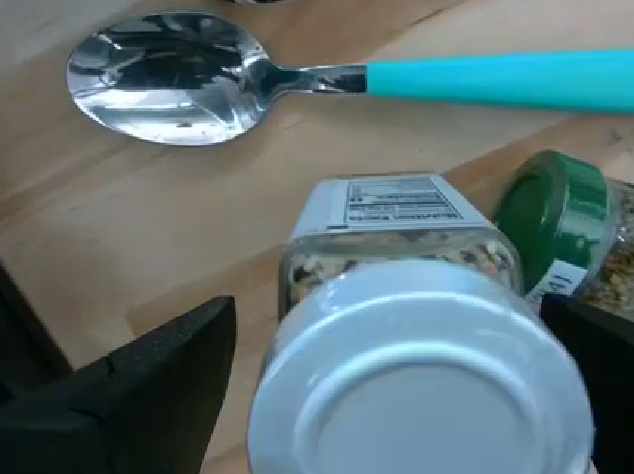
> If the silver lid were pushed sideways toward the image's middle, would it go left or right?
left
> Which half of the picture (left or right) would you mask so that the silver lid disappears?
right
